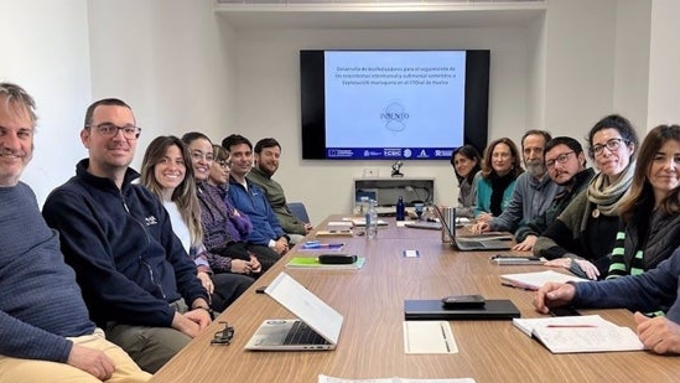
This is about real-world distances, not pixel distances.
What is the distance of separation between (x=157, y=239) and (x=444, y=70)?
4.12 m

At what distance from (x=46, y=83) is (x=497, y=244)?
2.26 metres

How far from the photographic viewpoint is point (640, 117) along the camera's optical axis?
427cm

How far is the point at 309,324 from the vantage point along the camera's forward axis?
1244 millimetres

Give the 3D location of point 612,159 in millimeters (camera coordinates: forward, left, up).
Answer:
(2305, -1296, 152)

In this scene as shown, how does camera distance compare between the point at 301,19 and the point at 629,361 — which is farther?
the point at 301,19

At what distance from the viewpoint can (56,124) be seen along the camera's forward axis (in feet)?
7.95

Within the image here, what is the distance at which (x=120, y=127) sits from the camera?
2.09 meters

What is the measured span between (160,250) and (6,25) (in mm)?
1090

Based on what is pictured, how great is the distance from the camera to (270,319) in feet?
5.00

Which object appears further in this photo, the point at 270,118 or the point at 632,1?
the point at 270,118

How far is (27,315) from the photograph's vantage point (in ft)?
5.47

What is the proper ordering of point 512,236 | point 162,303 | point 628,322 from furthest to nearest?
1. point 512,236
2. point 162,303
3. point 628,322

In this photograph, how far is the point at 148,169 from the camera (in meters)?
2.73

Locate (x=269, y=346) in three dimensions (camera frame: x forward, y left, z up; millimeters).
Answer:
(1297, 170, -380)

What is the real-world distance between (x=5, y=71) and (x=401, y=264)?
1.78 metres

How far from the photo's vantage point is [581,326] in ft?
4.44

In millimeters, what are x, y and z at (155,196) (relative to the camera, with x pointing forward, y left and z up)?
(2427, 841, -18)

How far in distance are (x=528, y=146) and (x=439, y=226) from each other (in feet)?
3.12

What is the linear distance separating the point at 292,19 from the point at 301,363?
15.4 ft

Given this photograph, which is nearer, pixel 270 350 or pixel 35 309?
pixel 270 350

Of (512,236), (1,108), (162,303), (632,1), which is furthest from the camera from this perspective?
(632,1)

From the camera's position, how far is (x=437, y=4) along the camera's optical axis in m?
4.89
